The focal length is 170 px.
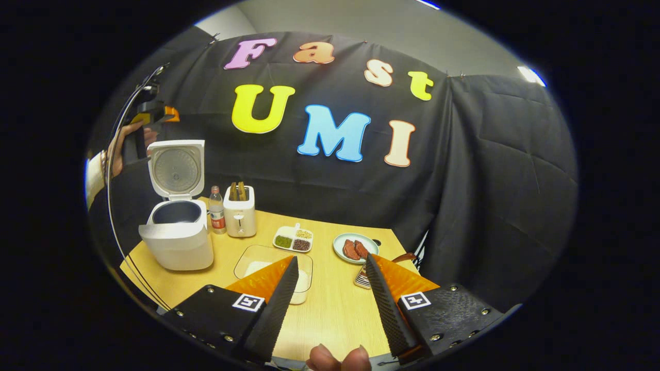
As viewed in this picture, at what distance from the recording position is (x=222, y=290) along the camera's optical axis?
0.06 metres

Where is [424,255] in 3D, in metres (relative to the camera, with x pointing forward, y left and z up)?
(0.832, -0.574, -0.473)

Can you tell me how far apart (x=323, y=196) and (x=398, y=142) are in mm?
525

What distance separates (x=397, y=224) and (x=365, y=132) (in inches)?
25.96

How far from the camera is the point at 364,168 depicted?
2.751ft

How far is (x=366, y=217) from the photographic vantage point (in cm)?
93.1

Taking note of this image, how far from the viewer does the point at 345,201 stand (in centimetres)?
88.1

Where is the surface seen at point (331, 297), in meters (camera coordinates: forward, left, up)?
(0.385, 0.000, -0.357)

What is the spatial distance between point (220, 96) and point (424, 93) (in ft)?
3.87

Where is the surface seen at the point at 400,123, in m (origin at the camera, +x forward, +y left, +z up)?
(0.793, -0.380, 0.407)

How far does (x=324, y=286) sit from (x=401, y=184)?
2.396ft

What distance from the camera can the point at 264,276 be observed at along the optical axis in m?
0.10

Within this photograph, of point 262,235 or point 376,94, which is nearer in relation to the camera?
point 262,235

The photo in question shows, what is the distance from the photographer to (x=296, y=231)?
2.212 ft

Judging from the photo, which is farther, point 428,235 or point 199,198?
point 428,235

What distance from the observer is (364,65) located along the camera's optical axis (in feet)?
2.19

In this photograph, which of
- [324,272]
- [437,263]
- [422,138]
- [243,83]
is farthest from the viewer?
[422,138]

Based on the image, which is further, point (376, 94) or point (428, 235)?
point (428, 235)

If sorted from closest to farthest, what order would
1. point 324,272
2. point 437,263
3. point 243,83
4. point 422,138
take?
point 324,272
point 243,83
point 437,263
point 422,138

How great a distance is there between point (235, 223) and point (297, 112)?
606mm

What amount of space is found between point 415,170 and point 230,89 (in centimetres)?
113.2

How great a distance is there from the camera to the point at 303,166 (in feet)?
2.56

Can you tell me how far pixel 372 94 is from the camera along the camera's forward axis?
2.382ft
